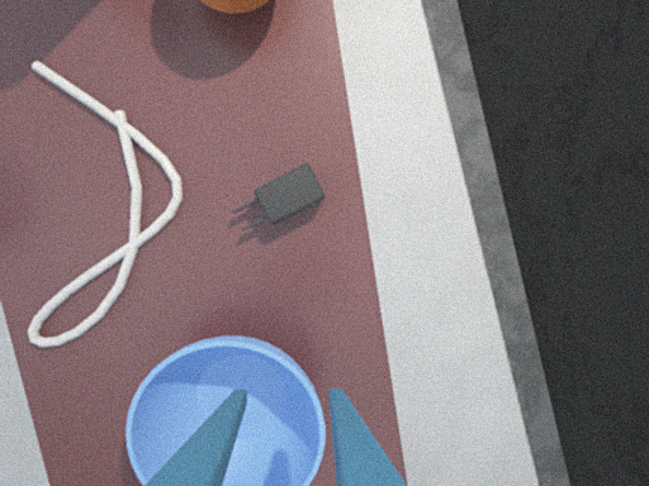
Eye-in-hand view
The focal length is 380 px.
Query: Which is closer to the camera if you compare the bowl located at <268, 424> and the surface at <624, 249>?
Result: The bowl located at <268, 424>.
Query: Could you estimate how far the plug located at <287, 195> is from the camera? [millimetres]
Result: Roughly 231 millimetres.
Query: Depth of the surface at <387, 328> from the viewer? [millimetres]
Result: Roughly 263 millimetres.
Query: At what distance from the camera does the surface at <132, 272> appear? [millimetres]
Result: Roughly 253 millimetres.
Query: In this picture, how far from the camera is the surface at <162, 461>? [millimetres]
Result: Roughly 233 millimetres.
Query: What depth would a depth sensor at the camera report for the surface at <397, 17>? [millimetres]
Result: Roughly 242 millimetres.
Query: From where this photo was taken, how far away is the surface at <43, 223>? [millimetres]
Result: Roughly 248 millimetres.
